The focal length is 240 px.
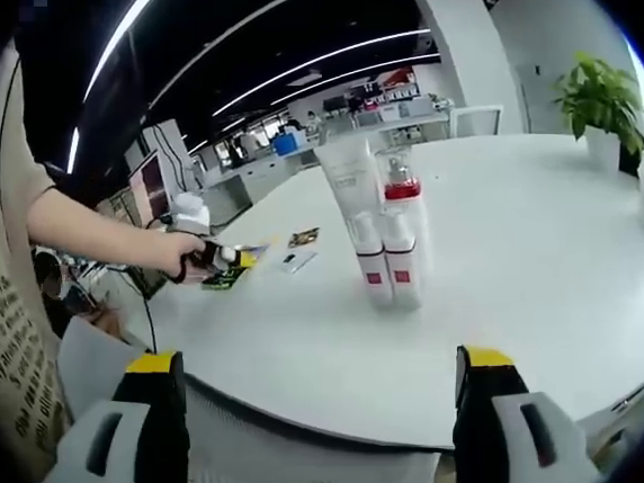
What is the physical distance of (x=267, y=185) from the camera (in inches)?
117.26

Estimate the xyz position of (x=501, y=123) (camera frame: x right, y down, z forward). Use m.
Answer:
(1.051, -0.701, 0.958)

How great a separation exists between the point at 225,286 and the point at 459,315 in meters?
0.416

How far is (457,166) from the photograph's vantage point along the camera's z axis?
1.988 ft

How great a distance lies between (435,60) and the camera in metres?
3.704

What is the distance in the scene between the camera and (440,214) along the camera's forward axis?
0.406 m

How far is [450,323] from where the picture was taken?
8.35 inches

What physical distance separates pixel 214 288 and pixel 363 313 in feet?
1.082

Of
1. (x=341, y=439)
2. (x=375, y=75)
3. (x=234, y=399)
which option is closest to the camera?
(x=341, y=439)

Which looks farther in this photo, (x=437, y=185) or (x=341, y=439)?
(x=437, y=185)

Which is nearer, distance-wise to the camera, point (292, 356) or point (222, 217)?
point (292, 356)

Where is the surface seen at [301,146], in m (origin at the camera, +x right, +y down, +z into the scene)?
(-0.276, -1.269, 2.994)

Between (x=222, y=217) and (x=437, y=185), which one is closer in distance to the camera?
(x=437, y=185)

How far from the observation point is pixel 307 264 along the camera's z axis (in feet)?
1.368

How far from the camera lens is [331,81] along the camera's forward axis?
466.6 cm

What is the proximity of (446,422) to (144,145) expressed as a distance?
1.043 metres

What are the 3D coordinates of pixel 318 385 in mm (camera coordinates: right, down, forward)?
(-4, 144, 206)

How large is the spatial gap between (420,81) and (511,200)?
5.570m

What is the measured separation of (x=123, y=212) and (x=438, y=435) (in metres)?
5.651

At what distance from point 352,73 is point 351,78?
0.123m

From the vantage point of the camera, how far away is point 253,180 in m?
3.009

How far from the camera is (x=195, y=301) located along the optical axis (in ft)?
1.442

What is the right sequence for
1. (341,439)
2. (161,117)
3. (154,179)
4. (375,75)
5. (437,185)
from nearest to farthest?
(341,439)
(437,185)
(154,179)
(161,117)
(375,75)
